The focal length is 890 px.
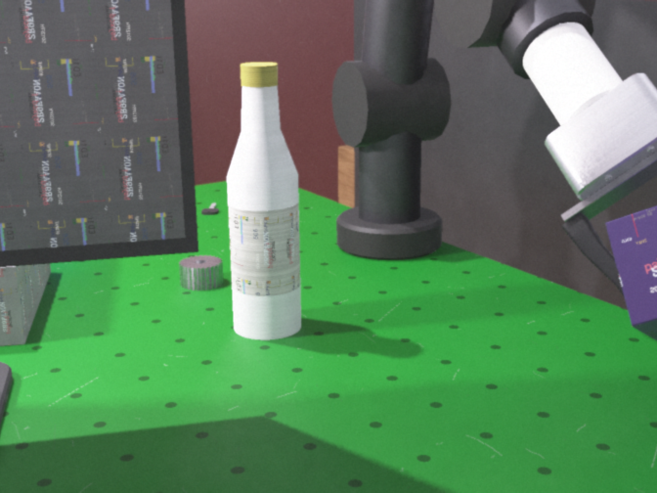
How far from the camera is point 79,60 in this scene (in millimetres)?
580

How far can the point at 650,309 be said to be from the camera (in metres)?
0.51

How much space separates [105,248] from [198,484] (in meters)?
0.18

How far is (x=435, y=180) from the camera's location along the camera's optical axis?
4.320 feet

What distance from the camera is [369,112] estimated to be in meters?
0.93

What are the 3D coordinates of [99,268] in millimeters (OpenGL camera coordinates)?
(-247, -24, -962)

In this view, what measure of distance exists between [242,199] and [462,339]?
0.22 m

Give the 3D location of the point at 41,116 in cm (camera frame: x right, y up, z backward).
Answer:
(-18.8, 8.5, -58.5)

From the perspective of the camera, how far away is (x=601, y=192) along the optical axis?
64.2 centimetres

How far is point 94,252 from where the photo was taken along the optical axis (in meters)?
0.62

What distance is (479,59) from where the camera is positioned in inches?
47.01

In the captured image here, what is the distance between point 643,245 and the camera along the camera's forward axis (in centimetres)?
52.1

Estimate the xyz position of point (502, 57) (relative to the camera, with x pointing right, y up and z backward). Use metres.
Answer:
(0.225, 0.245, -1.158)

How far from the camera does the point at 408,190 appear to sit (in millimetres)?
982
